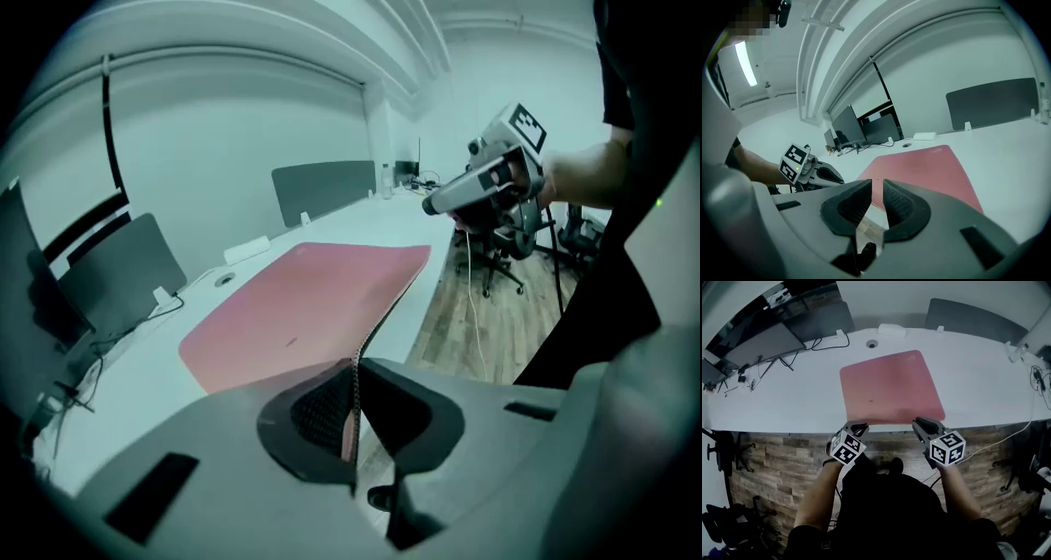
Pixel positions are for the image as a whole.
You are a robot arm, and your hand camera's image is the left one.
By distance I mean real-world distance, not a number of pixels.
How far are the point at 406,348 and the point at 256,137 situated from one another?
41.23 inches

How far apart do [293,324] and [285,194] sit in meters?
0.547

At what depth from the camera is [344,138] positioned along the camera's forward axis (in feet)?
3.494

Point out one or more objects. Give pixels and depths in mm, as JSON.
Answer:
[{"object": "mat", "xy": [294, 312], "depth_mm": 274}]

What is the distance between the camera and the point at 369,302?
271 millimetres

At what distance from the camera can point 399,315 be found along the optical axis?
0.242 m

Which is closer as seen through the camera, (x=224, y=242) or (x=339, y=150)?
(x=224, y=242)

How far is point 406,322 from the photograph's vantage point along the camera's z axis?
229mm

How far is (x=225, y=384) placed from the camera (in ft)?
0.551

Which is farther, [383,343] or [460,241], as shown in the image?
[460,241]

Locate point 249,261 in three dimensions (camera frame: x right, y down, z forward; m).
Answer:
(-0.317, -0.050, 0.472)

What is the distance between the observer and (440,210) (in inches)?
6.65

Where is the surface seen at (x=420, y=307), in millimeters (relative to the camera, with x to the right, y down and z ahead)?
(110, 48, 250)

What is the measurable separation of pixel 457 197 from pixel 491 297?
4.963 ft

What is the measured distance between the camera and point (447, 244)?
0.415 m

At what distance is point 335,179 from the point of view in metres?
0.779

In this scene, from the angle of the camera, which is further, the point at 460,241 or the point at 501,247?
the point at 460,241

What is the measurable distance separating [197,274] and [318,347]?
0.760 metres
